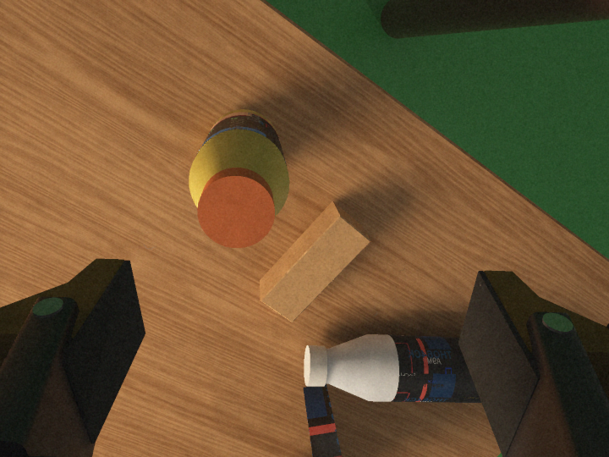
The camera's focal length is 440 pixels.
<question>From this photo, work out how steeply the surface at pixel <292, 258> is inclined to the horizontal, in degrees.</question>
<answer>90 degrees</answer>
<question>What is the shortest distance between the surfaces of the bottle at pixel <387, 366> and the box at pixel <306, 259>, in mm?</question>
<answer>31 mm</answer>
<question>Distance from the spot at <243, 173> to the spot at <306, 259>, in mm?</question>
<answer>135 mm</answer>
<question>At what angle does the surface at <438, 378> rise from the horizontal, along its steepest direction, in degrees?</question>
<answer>22 degrees</answer>
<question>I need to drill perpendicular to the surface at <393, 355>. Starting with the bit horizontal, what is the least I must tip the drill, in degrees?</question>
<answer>30 degrees</answer>
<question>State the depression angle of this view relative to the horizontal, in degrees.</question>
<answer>67 degrees</answer>
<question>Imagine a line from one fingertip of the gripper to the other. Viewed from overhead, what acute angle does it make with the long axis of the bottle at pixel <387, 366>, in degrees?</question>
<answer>5 degrees</answer>
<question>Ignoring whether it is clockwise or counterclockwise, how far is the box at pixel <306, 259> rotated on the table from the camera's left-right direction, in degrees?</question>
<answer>48 degrees</answer>
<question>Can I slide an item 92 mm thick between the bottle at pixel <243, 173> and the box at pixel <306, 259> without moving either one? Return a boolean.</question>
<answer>false</answer>
